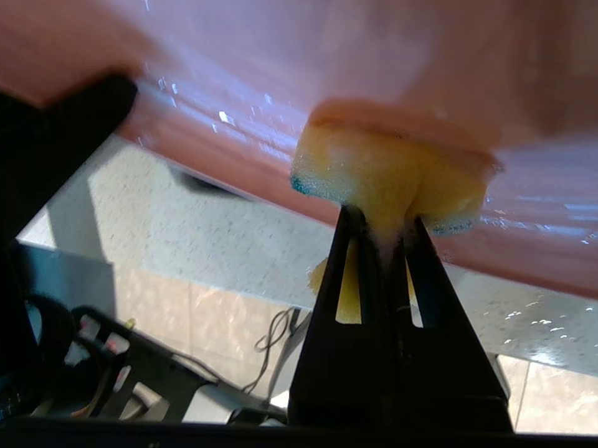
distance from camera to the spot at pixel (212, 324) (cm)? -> 164.3
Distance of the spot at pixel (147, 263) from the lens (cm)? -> 46.8
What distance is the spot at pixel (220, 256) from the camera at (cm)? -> 41.8
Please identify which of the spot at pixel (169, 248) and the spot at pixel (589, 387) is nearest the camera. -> spot at pixel (169, 248)
